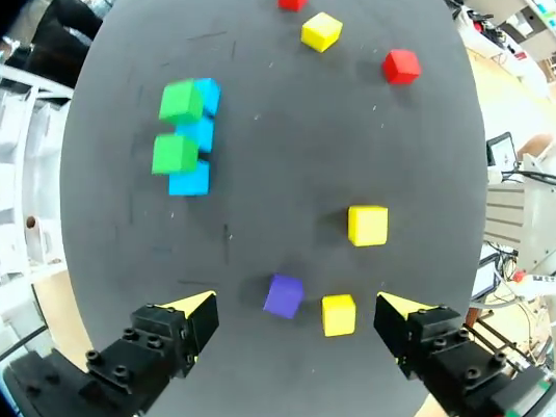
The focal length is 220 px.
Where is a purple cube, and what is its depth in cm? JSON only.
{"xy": [285, 294], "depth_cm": 19.1}
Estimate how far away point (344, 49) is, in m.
0.196
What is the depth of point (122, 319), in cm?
23.0
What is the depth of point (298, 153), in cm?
20.9
